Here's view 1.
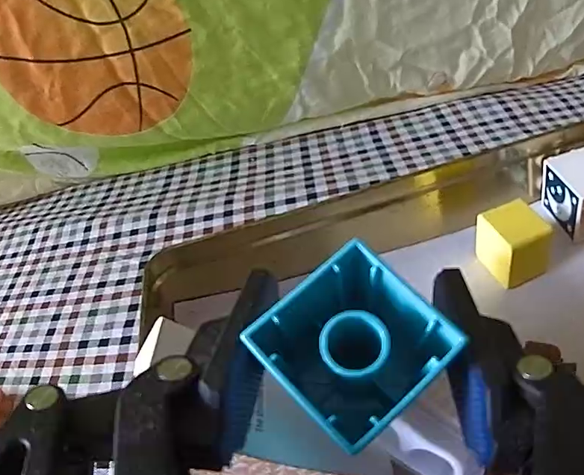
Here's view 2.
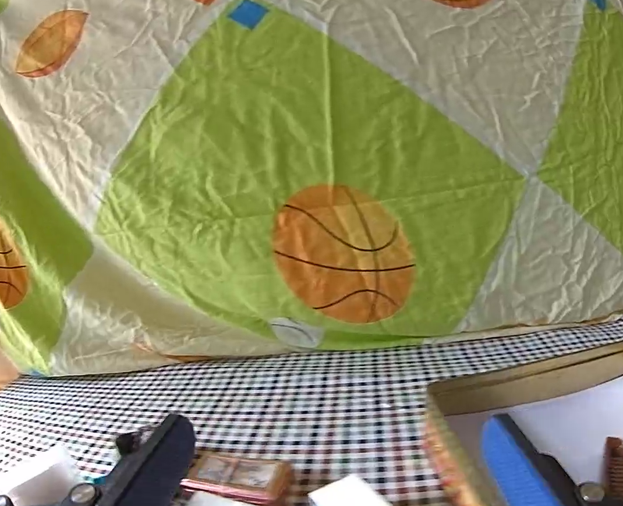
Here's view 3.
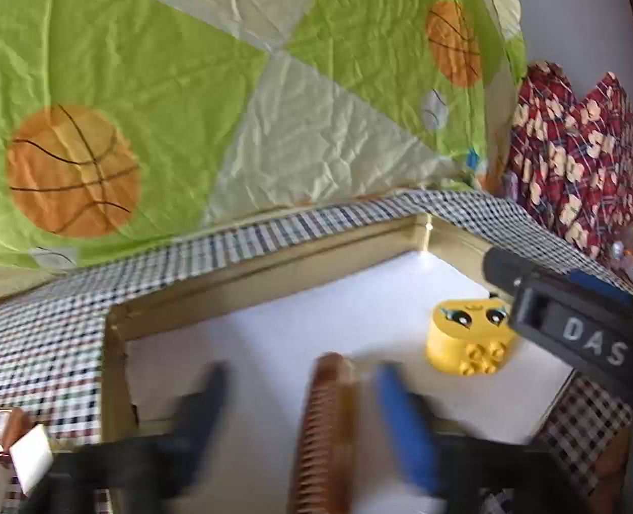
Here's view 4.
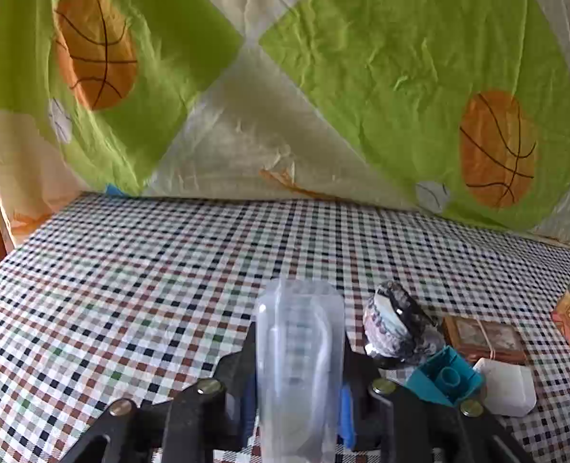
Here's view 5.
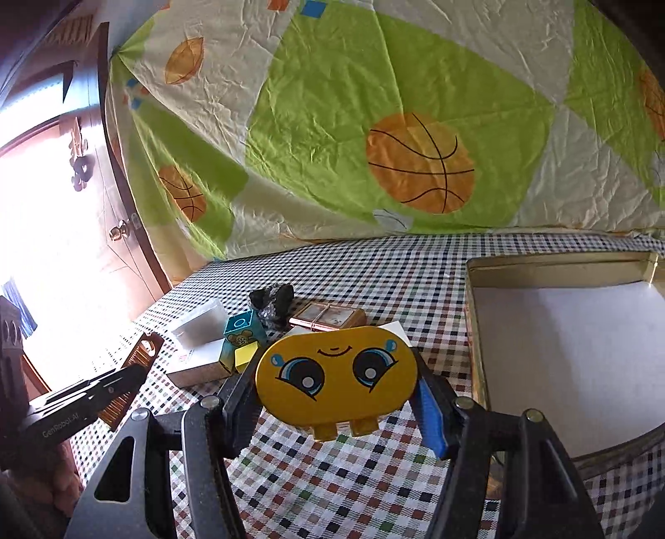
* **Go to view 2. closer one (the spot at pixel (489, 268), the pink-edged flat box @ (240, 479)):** the pink-edged flat box @ (240, 479)
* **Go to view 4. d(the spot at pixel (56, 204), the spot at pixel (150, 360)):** 375 mm
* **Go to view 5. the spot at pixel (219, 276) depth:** 521 mm
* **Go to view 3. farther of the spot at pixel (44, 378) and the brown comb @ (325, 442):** the spot at pixel (44, 378)
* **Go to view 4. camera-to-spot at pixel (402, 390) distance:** 70 mm
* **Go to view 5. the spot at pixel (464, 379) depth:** 168 mm
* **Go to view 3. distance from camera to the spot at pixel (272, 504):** 112 mm
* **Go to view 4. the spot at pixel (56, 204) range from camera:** 368 mm
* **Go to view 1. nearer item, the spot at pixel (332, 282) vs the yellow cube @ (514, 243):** the spot at pixel (332, 282)
